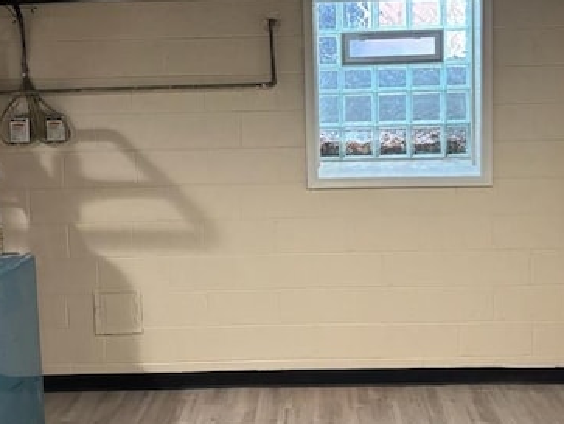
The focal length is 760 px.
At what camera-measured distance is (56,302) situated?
410cm

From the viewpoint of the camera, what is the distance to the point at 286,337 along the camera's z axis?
409 cm

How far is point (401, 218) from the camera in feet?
13.0

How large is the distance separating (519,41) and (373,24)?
2.46ft

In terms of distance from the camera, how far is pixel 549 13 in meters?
3.77

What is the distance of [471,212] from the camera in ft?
12.9

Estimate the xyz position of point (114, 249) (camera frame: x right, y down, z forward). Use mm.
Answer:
(-888, 195, 4046)

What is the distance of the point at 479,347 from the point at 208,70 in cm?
203

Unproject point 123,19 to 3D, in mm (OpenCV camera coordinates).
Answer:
(-818, -994, 3879)

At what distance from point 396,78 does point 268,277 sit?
49.5 inches

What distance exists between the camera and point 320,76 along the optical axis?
396 centimetres

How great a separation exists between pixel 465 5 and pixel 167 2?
1.55 m

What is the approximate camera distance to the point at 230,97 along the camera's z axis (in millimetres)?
3906

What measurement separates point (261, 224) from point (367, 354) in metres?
0.90

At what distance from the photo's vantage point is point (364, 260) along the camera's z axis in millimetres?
4002

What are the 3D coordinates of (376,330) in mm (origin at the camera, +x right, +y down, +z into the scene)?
(503, 624, 4052)

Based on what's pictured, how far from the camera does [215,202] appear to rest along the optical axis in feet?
13.1

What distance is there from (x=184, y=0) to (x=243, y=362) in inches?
76.2
